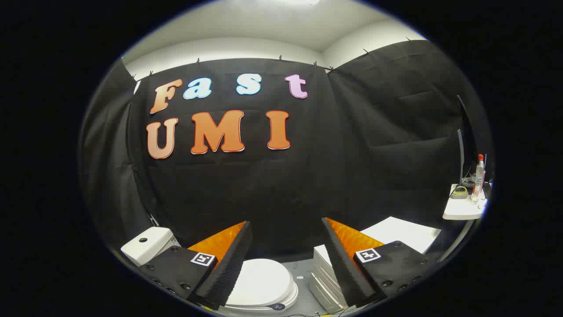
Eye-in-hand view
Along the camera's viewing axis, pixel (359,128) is 42.3 in out.
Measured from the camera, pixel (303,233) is 44.0 in away.
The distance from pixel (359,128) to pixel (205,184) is 51.5 in.
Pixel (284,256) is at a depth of 42.6 in.
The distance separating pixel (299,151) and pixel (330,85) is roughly 36.9 in.
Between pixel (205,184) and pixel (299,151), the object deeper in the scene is pixel (299,151).
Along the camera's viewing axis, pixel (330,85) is 49.8 in out.
